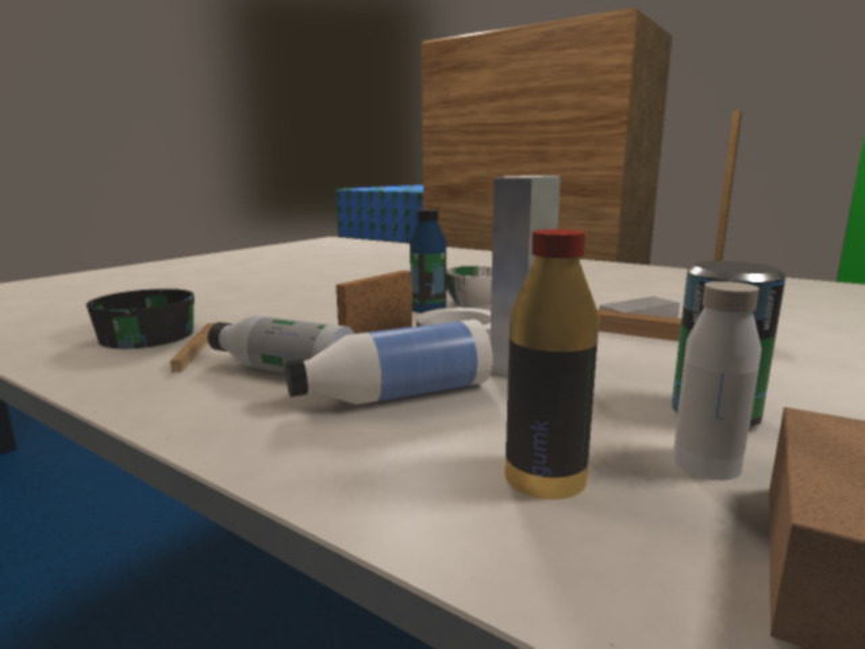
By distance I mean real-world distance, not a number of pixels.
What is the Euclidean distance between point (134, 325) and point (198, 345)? Roughly 3 inches
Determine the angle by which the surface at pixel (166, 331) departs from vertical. Roughly 8°
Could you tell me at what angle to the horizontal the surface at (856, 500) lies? Roughly 0°
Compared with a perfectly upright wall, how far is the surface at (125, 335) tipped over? Roughly 8°
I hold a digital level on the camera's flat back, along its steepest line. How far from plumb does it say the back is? Roughly 16°
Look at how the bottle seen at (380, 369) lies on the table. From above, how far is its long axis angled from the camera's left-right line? Roughly 23°
